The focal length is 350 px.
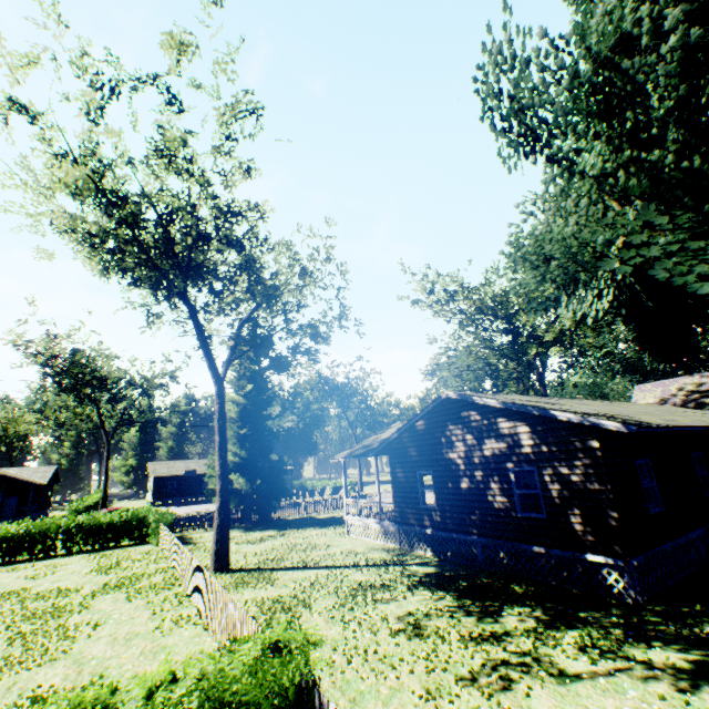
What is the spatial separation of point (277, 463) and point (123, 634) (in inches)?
830

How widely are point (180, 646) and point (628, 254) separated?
18365 mm

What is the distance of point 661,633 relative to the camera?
7871 mm

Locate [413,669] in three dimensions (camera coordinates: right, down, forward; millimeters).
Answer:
(1183, 6289, 7074)

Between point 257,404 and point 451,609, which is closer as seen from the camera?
point 451,609

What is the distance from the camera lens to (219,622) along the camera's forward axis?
28.0 feet

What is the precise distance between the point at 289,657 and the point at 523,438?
1044 cm

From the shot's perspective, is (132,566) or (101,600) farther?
(132,566)

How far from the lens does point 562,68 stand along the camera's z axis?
27.5 ft

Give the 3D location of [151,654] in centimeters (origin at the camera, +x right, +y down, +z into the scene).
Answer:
(-492, 726, 859)

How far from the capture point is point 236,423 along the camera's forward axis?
2988cm

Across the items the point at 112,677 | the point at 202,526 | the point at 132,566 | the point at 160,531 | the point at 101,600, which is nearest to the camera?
the point at 112,677

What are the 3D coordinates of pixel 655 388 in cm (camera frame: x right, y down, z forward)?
(3725, 418, 4391)

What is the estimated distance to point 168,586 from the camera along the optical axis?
13.6m

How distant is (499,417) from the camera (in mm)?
13289

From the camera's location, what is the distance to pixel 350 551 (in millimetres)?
17391

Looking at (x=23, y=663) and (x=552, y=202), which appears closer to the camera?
(x=23, y=663)

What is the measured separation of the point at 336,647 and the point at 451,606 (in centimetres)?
374

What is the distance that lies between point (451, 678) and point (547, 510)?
6.49 m

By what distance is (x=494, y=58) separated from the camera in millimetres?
10336

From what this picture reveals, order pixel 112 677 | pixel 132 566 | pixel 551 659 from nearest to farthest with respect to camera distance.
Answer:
pixel 551 659, pixel 112 677, pixel 132 566

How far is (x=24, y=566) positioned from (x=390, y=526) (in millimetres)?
19873

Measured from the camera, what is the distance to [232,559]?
1689 centimetres
